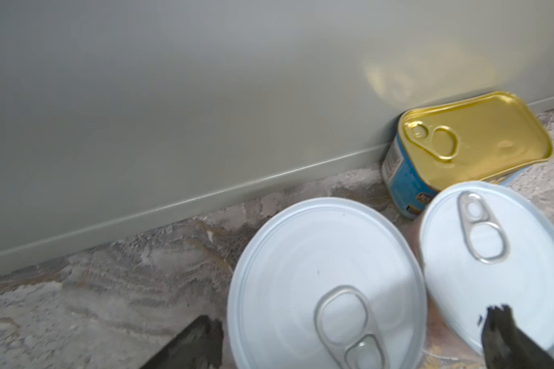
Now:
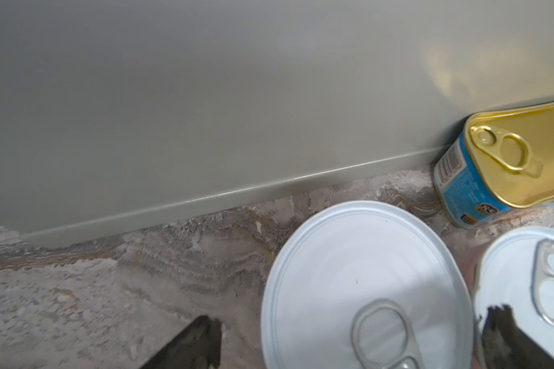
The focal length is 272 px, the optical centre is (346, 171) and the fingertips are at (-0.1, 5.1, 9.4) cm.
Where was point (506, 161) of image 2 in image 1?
[438, 151]
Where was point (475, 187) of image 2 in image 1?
[412, 178]
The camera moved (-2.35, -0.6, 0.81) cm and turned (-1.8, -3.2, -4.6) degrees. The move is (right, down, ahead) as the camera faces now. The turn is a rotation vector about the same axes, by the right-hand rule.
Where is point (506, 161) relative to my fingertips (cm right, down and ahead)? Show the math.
In image 1: (438, 151)
Lens distortion: small
With the camera's turn undone = (438, 151) rotated by (1.8, 3.2, 4.6) degrees = (457, 150)
Parallax in x = 457 - 506 = -49 px
Pixels from centre = 457 - 346 = 111 px
Depth = (focal length * move right - pixels from centre * move ahead) / parallax = (272 * (-2.35) - 111 * 0.81) / (-49) = (-639.2 - 89.91) / (-49) = -729.11 / (-49) = 14.9 cm
Right of the camera = (x - centre x) * depth / focal length = (506 - 346) * 14.9 / 272 = 8.8 cm
Down from the camera = (y - centre y) * depth / focal length = (161 - 171) * 14.9 / 272 = -0.5 cm
From the fingertips = (right, down, depth) - fingertips = (8.8, -0.5, 14.9) - (-0.1, 5.1, 9.4) = (8.9, -5.6, 5.5) cm
Between the fingers? no
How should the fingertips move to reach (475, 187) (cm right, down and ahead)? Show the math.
In image 1: (412, 178)
Lens distortion: small
With the camera's turn undone = (412, 178) rotated by (1.8, 3.2, 4.6) degrees = (428, 175)
Parallax in x = 428 - 475 = -47 px
Pixels from centre = 428 - 346 = 82 px
Depth = (focal length * move right - pixels from centre * move ahead) / parallax = (272 * (-2.35) - 82 * 0.81) / (-47) = (-639.2 - 66.42) / (-47) = -705.62 / (-47) = 15.0 cm
Right of the camera = (x - centre x) * depth / focal length = (475 - 346) * 15.0 / 272 = 7.1 cm
Down from the camera = (y - centre y) * depth / focal length = (187 - 171) * 15.0 / 272 = 0.9 cm
From the fingertips = (right, down, depth) - fingertips = (7.1, 0.9, 15.0) - (-0.1, 5.1, 9.4) = (7.2, -4.2, 5.6) cm
Between the fingers? no
